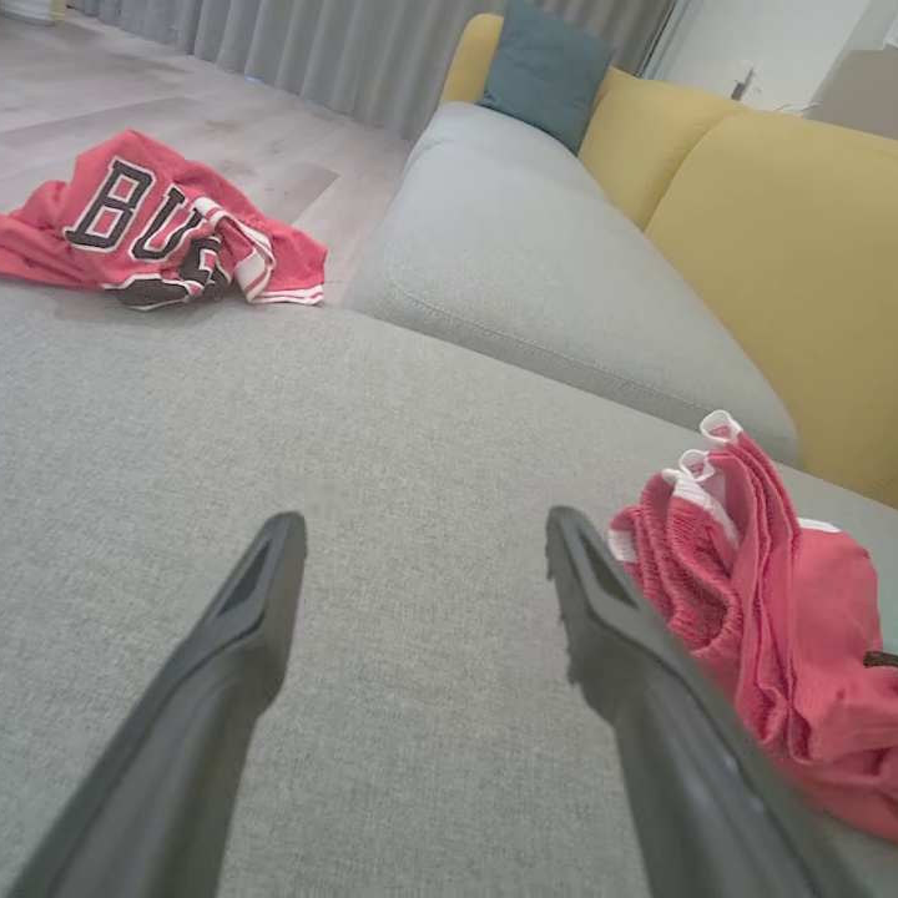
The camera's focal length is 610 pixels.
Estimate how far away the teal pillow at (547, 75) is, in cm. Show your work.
Physical size: about 42.6 cm
Endpoints: (496, 49), (592, 98)
Size in pixels = sqrt((592 - 496)^2 + (98 - 49)^2) = 108 px
Distance from the camera = focal length * physical size / size in pixels = 610 * 42.6 / 108 = 240.6 cm
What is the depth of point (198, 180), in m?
0.38
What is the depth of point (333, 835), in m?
0.17
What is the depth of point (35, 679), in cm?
17.8
